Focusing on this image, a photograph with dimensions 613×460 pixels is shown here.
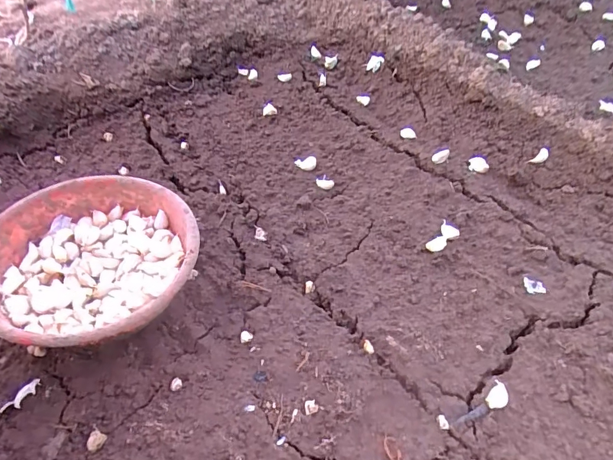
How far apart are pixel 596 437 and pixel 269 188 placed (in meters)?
0.594

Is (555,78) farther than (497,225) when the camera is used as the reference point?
Yes

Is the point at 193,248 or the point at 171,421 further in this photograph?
the point at 193,248

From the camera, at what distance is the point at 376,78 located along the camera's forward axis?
982 mm

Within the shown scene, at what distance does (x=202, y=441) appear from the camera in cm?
48.8

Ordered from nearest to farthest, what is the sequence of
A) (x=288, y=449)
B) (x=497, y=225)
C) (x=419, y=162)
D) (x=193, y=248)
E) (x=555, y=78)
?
(x=288, y=449) → (x=193, y=248) → (x=497, y=225) → (x=419, y=162) → (x=555, y=78)

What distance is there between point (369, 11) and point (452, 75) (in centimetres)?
31.7

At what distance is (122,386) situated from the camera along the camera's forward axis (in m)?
0.529

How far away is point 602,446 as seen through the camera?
1.596 feet

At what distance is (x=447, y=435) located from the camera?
49.2cm

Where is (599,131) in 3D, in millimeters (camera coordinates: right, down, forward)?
(543, -183, 784)

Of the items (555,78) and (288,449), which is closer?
(288,449)

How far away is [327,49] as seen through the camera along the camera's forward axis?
109.2 cm

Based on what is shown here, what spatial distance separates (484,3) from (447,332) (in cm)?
112.0

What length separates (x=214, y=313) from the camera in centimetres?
60.6

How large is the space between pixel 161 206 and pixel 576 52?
1.184 m

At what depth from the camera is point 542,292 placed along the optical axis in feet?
1.994

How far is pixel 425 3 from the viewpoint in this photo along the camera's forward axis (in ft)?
4.213

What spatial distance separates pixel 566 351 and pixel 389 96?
626 mm

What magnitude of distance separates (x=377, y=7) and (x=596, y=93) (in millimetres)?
570

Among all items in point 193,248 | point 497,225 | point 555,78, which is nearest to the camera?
point 193,248

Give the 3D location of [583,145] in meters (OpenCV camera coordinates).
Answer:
(0.513, -0.157, 0.780)

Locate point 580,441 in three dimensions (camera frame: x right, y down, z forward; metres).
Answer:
(0.319, 0.246, 0.491)
